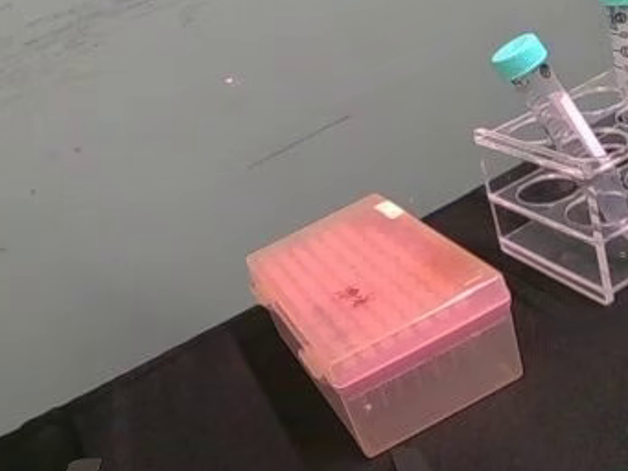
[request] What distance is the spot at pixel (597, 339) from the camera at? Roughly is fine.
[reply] 34 centimetres
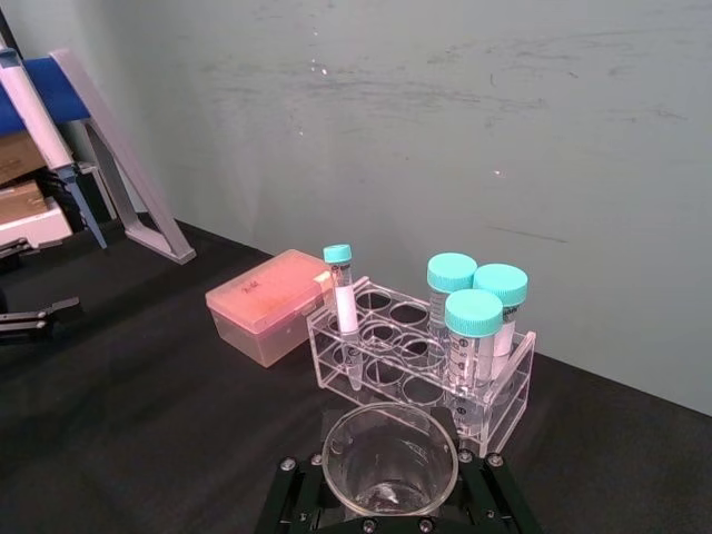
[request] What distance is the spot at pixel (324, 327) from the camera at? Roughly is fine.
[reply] 35 centimetres
